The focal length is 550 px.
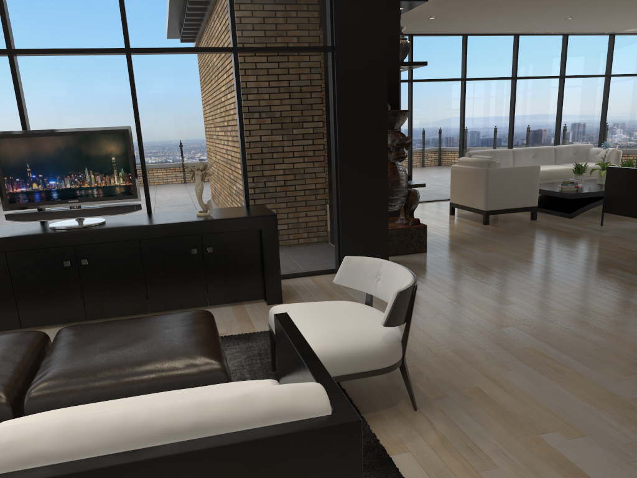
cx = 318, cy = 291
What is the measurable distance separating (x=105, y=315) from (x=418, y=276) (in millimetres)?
2758

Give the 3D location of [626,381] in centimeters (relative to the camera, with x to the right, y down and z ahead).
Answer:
(167, 48, 297)

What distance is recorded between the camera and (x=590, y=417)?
2627mm

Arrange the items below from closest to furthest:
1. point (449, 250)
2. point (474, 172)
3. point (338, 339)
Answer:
point (338, 339)
point (449, 250)
point (474, 172)

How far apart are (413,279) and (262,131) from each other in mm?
2788

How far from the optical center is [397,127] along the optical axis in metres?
5.84

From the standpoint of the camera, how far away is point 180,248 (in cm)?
427

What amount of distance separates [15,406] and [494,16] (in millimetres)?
7872

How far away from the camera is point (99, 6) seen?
14.1ft

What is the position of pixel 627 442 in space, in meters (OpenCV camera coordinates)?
(1.36, 0.66, 2.42)

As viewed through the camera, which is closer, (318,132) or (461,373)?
(461,373)

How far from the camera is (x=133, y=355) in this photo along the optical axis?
237cm

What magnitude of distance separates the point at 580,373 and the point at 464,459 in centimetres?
115

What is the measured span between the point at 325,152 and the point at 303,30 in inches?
40.8

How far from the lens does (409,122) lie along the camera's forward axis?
9337mm

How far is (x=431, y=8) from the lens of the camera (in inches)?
272

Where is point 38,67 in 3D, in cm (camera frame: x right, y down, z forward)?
(-219, -175, 429)

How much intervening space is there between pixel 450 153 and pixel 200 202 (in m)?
6.48

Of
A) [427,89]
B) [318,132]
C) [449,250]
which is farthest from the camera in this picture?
[427,89]

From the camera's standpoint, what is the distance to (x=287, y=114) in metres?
4.90

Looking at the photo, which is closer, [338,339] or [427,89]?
[338,339]

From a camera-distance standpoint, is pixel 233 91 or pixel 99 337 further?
pixel 233 91

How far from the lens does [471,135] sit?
382 inches
